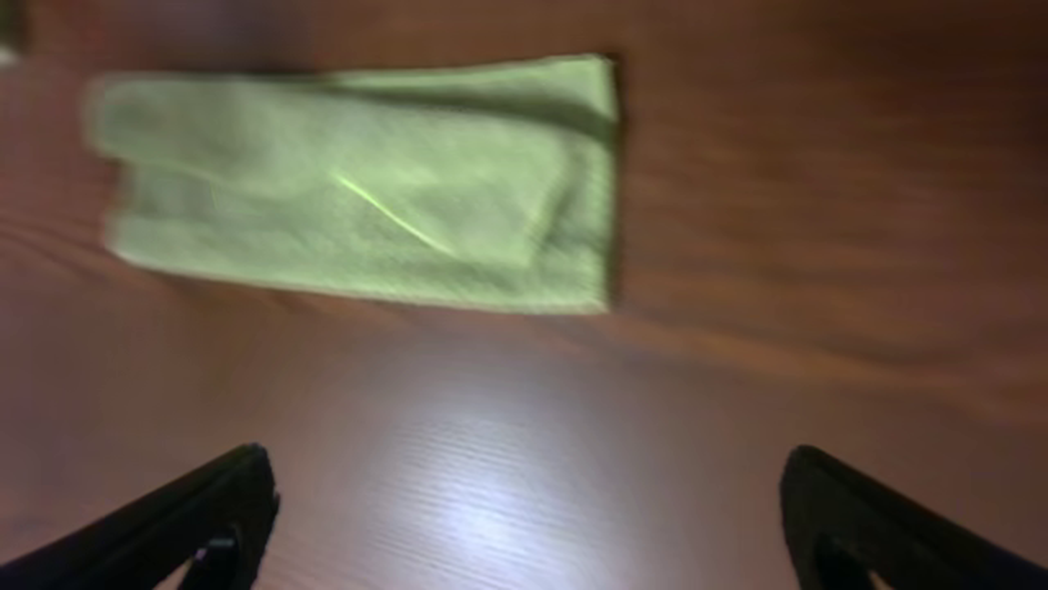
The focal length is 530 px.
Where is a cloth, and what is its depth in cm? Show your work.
Position in the image: (410, 187)
Edges: (352, 72), (352, 294)
Size in pixels = 294 − 72 = 222 px
Physical size ≈ 12.5 cm
Distance from the camera = focal length × physical size / size in pixels = 530 × 12.5 / 222 = 29.8 cm
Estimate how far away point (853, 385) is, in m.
0.228
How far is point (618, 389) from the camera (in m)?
0.260
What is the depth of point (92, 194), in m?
0.366
